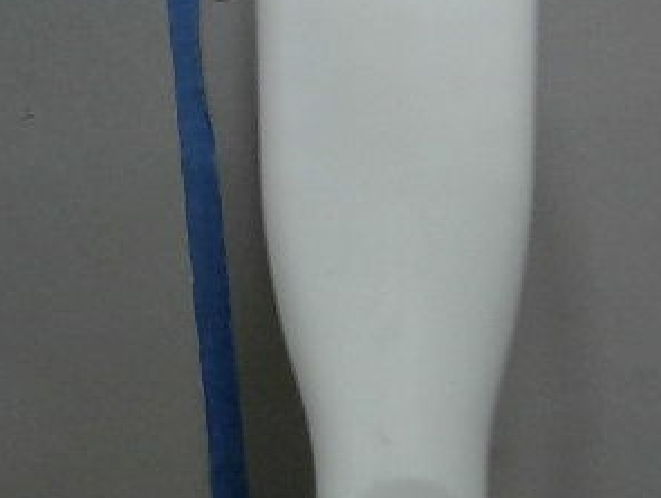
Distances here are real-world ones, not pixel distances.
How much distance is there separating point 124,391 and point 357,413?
16.6 cm

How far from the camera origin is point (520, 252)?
0.138 metres

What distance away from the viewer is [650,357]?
29.5 cm

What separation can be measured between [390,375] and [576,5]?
0.192m

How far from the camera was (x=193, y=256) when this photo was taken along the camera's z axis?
0.945 feet

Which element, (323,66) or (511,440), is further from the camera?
(511,440)

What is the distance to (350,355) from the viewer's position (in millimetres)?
133

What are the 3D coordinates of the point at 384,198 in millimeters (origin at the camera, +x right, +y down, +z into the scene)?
(7, -6, 131)

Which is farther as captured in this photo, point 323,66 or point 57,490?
point 57,490

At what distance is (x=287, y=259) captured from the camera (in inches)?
5.35

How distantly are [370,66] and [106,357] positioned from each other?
0.179 meters

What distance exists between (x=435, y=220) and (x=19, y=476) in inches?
7.67

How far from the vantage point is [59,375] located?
0.940ft

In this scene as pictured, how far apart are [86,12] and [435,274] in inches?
7.39

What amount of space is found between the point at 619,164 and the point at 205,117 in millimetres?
118

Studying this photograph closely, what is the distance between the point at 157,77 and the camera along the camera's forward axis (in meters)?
0.287

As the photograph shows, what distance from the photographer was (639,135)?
0.965 ft

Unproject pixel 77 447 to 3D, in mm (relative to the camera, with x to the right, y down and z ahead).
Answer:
(-70, 54, 287)

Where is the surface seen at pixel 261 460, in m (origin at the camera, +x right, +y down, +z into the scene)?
(-0.019, 0.058, 0.289)

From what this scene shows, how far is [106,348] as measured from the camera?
0.942 ft

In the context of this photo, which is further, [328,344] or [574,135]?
[574,135]
